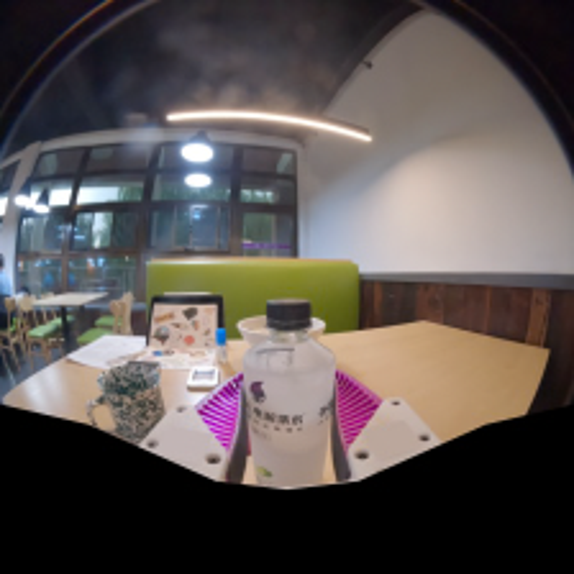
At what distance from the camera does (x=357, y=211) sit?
5.944ft

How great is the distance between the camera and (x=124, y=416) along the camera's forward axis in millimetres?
160

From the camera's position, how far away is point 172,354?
51.7cm

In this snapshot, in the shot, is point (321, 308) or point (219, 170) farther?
point (219, 170)

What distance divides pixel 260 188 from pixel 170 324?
3.00 metres

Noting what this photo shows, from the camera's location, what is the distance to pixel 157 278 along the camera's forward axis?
108.5 centimetres

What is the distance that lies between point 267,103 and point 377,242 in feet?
7.47

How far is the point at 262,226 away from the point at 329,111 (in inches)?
75.10

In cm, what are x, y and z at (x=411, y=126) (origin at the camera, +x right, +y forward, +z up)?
(82.4, 102.3, 106.6)

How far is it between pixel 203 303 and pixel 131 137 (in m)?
3.34

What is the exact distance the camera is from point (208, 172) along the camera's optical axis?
2.85m

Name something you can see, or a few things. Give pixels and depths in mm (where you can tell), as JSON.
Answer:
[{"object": "glass mug", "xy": [126, 395]}, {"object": "counter", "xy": [462, 360], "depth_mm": 415}]

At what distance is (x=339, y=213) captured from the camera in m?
2.11

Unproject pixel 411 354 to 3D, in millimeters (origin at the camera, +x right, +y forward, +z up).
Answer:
(331, 518, -186)

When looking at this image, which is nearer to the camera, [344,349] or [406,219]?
[344,349]

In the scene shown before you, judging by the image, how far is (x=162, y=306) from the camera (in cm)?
63.2

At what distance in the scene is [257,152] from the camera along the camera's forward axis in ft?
10.16
